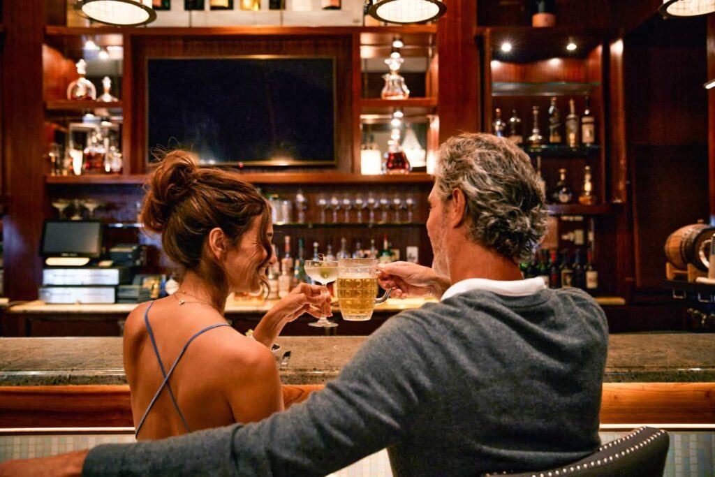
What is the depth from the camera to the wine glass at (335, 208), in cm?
455.5
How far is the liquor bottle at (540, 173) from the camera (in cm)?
443.6
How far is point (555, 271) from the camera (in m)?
4.457
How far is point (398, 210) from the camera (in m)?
4.508
